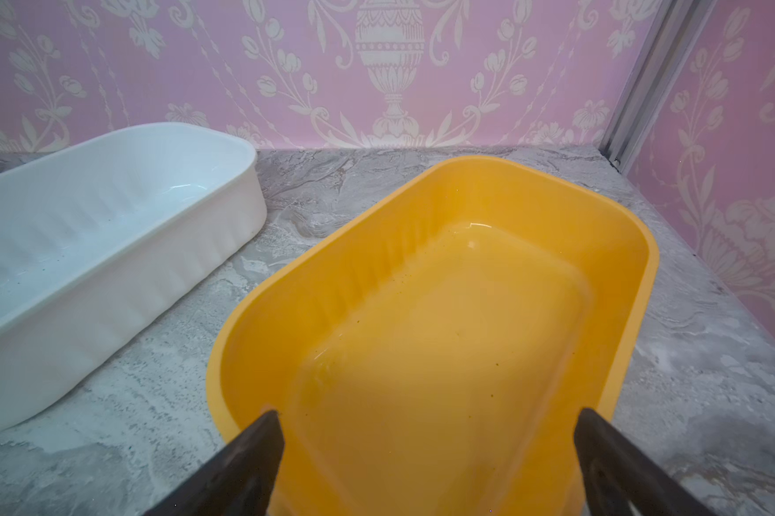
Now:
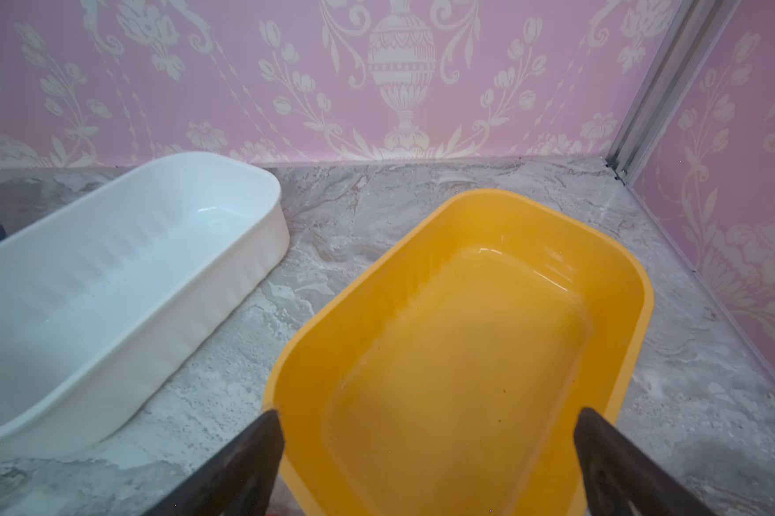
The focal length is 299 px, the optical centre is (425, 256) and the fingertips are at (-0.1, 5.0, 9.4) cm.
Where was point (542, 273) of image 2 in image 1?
[537, 247]
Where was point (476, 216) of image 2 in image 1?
[466, 184]
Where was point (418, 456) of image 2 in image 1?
[400, 436]
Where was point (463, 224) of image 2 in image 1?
[452, 193]
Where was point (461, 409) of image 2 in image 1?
[449, 384]
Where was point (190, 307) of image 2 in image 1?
[142, 269]
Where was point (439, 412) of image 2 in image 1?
[427, 387]
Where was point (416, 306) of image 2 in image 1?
[401, 279]
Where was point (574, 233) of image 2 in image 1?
[571, 197]
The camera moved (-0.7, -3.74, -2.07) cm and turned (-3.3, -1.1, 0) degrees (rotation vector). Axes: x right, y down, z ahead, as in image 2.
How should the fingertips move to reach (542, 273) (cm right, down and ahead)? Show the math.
Same point in image 1: (537, 247)
Lens distortion: small
Without the rotation = (537, 247) rotated by (3.3, 1.1, 0) degrees = (544, 230)
Disparity in y = 230 − 273 = -43 px
Pixels from centre = 230 − 256 = -26 px
Depth = (focal length × move down − pixels from centre × move ahead) ÷ disparity = (299 × (-3.74) − (-26) × (-2.07)) ÷ (-43) = (-1118.26 − 53.82) ÷ (-43) = -1172.08 ÷ (-43) = 27.3 cm
Right of the camera = (x − centre x) × depth ÷ focal length = (542 − 425) × 27.3 ÷ 299 = 10.7 cm
Down from the camera = (y − centre y) × depth ÷ focal length = (273 − 256) × 27.3 ÷ 299 = 1.6 cm
From the fingertips = (right, down, depth) − fingertips = (10.7, 1.6, 27.3) − (-0.1, 5.0, 9.4) = (10.8, -3.4, 17.9) cm
Between the fingers? no
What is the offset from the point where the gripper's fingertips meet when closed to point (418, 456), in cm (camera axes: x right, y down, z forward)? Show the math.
Same point in image 1: (400, 436)
Lens distortion: small
Without the rotation = (400, 436) rotated by (3.3, 1.1, 0) degrees = (406, 413)
Disparity in y = 413 − 456 = -43 px
Pixels from centre = 413 − 256 = 157 px
Depth = (focal length × move down − pixels from centre × move ahead) ÷ disparity = (299 × (-3.74) − 157 × (-2.07)) ÷ (-43) = (-1118.26 − (-324.99)) ÷ (-43) = -793.27 ÷ (-43) = 18.4 cm
Right of the camera ≈ -0.5 cm
Down from the camera ≈ 11.5 cm
From the fingertips = (right, down, depth) − fingertips = (-0.5, 11.5, 18.4) − (-0.1, 5.0, 9.4) = (-0.4, 6.5, 9.0) cm
Between the fingers? no
